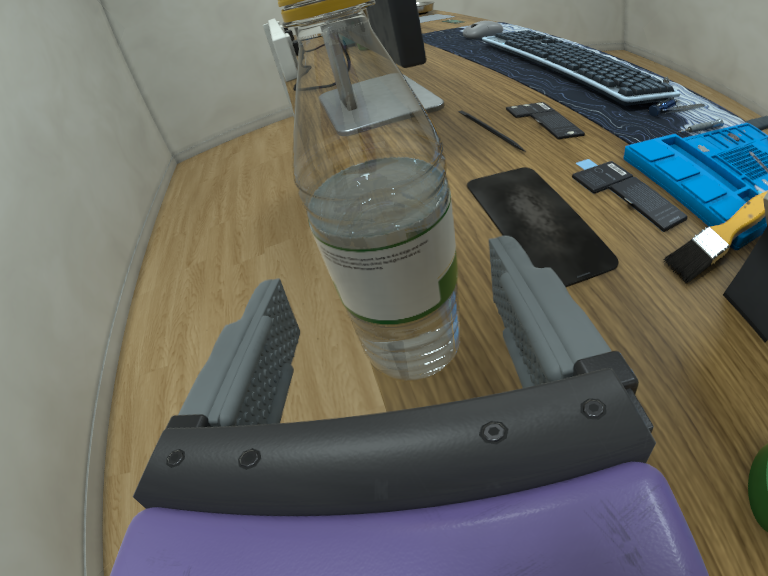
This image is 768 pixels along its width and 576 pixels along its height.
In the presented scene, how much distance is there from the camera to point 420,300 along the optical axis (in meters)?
0.173

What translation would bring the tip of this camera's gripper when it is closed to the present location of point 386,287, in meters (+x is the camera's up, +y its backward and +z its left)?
(0.000, -0.010, 0.001)

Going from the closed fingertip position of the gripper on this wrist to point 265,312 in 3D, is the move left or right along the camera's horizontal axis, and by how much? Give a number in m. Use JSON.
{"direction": "left", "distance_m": 0.044}

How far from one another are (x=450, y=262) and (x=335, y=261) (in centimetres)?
5.3

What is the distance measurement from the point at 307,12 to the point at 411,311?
13.0 centimetres

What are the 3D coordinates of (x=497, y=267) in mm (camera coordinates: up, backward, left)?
(7, -135, -41)

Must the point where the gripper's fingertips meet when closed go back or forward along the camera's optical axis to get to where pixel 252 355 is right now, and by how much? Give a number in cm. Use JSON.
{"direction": "back", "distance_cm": 4.4}

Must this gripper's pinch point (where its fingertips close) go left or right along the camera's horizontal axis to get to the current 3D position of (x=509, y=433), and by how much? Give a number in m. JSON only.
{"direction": "right", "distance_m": 0.018}

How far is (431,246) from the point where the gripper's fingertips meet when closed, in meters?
0.025

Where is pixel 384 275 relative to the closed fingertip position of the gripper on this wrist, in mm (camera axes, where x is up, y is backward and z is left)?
(5, -4, 2)

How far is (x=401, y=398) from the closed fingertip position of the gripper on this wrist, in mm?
97

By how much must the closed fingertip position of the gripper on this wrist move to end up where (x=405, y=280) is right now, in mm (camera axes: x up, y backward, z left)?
(3, -8, -7)

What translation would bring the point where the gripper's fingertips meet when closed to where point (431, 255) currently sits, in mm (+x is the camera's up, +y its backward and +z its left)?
(14, -5, -18)

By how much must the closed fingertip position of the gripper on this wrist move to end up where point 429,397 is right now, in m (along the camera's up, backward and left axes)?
(-0.065, -0.067, -0.025)

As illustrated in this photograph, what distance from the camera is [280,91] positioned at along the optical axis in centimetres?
259.8

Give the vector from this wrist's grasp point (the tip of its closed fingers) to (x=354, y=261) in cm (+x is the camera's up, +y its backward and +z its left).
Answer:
(1.1, -0.1, 1.4)

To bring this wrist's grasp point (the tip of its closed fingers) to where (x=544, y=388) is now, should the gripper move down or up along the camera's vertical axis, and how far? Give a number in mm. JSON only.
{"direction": "down", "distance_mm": 18}

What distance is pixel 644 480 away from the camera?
0.136 feet

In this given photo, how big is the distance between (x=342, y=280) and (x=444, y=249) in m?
0.047

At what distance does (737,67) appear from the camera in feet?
5.863
